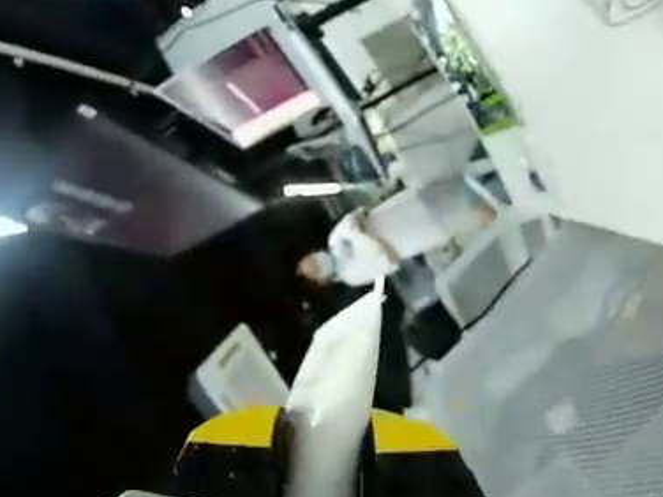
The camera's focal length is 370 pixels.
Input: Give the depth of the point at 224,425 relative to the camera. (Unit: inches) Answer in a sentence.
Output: As far as I can tell, the point at 224,425 is 3.6in from the camera.
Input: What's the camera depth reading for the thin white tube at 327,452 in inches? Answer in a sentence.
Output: The z-distance from the camera to the thin white tube at 327,452 is 3.5in.
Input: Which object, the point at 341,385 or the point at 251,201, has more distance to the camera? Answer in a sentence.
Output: Of the point at 341,385 and the point at 251,201, the more distant from the viewpoint is the point at 251,201.
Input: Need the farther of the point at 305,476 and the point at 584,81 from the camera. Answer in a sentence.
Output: Of the point at 305,476 and the point at 584,81, the more distant from the viewpoint is the point at 584,81.
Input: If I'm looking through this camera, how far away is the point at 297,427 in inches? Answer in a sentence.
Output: The point at 297,427 appears at a camera distance of 3.8in.
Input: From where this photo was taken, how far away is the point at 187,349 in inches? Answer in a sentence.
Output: The point at 187,349 appears at a camera distance of 103.2in.
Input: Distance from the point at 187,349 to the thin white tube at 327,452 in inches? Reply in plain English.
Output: Straight-line distance, the thin white tube at 327,452 to the point at 187,349: 112.1in.
